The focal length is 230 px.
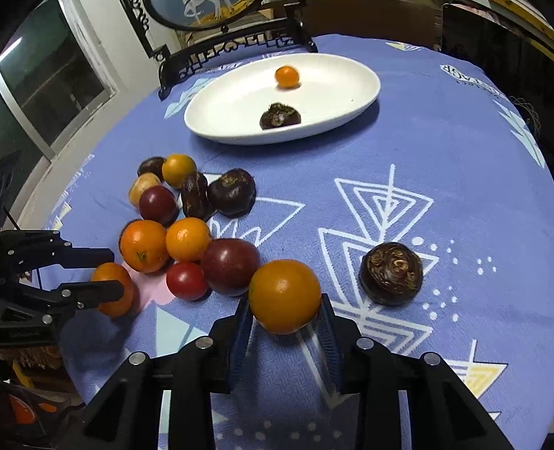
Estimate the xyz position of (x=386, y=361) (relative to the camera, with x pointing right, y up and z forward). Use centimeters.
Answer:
(3.7, -4.5, 6.0)

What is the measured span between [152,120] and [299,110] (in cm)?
32.0

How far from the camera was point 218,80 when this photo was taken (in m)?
0.312

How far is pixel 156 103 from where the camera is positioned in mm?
451

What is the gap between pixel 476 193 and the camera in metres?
0.147

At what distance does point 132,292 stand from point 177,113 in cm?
34.0

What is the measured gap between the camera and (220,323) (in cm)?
8.9

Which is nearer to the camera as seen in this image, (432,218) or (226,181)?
(432,218)

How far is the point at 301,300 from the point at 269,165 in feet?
0.493

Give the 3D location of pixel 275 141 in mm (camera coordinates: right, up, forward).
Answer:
(-2, 78, 204)

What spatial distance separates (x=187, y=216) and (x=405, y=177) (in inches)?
7.45

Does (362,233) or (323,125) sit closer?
(362,233)

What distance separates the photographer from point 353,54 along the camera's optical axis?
1.200ft

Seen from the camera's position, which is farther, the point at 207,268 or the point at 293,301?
the point at 207,268

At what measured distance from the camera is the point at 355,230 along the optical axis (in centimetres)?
15.9

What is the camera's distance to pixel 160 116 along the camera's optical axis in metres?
0.384

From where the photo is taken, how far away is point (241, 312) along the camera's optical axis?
9.8 centimetres
